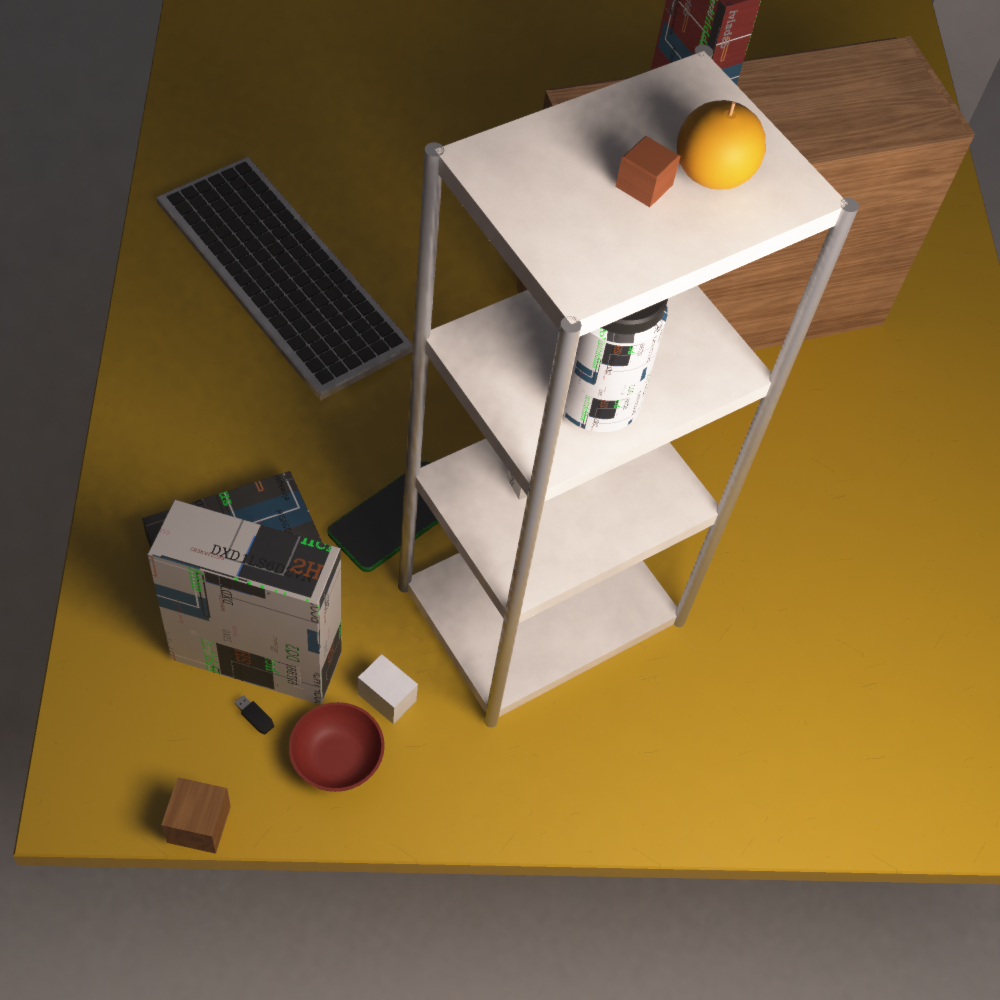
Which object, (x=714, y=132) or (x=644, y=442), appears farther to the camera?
(x=644, y=442)

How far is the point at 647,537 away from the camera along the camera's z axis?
1.32 m

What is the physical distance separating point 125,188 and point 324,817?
1891 millimetres

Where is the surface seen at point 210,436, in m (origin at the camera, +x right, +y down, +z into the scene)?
(-0.318, -0.070, 1.601)

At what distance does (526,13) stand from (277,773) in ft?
3.80

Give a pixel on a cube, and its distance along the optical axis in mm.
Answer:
(647, 171), 969 mm

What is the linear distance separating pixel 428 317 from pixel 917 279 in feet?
2.95

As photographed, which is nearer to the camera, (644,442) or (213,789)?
(644,442)

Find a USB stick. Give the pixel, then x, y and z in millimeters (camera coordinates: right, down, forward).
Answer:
[254, 715], at (-240, 210, 1421)

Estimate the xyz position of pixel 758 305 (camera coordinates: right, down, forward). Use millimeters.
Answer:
(294, -222, 1659)

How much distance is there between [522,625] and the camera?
1.49 m

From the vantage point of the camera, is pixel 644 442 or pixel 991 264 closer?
pixel 644 442

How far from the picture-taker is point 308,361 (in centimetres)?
164.7

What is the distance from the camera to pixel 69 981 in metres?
2.09

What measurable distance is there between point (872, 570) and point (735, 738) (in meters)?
0.26

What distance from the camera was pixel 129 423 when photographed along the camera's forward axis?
1601 millimetres

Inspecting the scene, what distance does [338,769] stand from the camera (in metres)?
1.40

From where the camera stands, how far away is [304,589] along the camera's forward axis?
4.173 feet

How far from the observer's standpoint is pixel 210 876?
2.19 m
